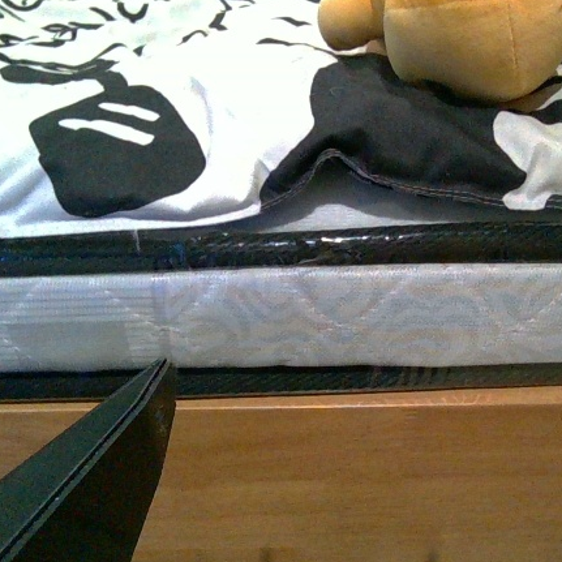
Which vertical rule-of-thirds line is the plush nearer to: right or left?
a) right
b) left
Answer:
a) right
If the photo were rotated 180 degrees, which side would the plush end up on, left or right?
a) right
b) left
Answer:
b) left
